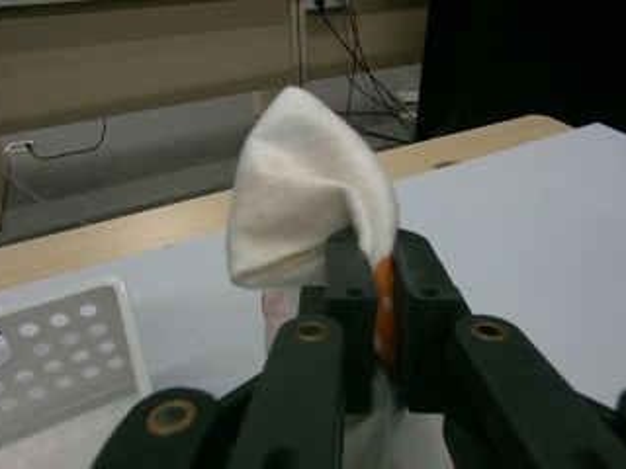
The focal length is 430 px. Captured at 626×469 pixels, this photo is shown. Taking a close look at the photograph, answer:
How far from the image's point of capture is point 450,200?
464 mm

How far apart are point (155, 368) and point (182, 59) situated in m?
1.630

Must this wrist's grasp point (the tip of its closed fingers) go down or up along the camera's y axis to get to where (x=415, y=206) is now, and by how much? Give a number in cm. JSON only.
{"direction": "up", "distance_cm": 3.8}

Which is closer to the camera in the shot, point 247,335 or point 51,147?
point 247,335

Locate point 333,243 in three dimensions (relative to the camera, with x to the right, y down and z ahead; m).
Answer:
(0.006, 0.002, 0.111)

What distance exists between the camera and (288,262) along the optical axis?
137 millimetres

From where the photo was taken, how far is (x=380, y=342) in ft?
0.304

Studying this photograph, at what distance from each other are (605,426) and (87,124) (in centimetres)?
273.1

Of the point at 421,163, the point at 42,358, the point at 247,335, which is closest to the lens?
the point at 42,358

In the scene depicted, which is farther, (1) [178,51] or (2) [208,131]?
(2) [208,131]

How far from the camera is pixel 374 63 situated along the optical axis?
1858 mm

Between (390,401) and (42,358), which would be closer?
(390,401)

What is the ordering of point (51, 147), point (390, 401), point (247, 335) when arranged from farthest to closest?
point (51, 147) > point (247, 335) > point (390, 401)

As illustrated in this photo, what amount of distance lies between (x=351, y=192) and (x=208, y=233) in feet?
1.197

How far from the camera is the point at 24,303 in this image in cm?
23.7

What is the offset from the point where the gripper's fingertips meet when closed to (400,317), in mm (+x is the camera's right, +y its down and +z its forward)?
(2, 10, -25)

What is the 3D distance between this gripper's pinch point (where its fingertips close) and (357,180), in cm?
2.5

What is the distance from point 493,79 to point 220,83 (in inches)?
42.72

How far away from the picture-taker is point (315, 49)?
177.0 cm

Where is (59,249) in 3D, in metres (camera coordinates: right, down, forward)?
(-0.261, 0.015, 0.453)

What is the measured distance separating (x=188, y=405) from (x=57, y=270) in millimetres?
430

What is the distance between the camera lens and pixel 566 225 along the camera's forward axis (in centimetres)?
42.1

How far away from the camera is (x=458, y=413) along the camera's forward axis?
7.3cm

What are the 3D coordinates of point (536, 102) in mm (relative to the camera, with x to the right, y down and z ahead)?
(667, -393, 1220)

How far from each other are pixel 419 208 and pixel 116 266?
304 millimetres

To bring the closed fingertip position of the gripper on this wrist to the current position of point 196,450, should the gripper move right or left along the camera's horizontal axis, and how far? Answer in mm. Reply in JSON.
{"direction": "left", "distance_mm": 31}

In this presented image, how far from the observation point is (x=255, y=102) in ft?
7.827
